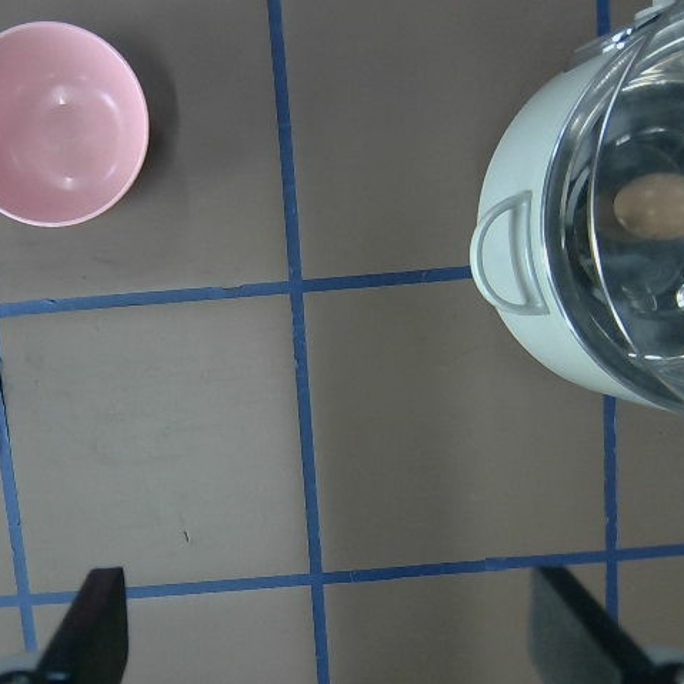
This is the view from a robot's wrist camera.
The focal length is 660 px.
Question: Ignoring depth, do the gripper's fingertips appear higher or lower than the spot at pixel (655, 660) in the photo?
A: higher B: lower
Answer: A

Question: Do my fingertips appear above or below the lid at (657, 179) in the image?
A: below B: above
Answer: A

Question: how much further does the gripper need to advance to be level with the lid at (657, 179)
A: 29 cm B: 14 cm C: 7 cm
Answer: A

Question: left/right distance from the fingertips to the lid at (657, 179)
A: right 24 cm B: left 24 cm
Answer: A

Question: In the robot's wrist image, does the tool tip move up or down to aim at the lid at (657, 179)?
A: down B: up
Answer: B

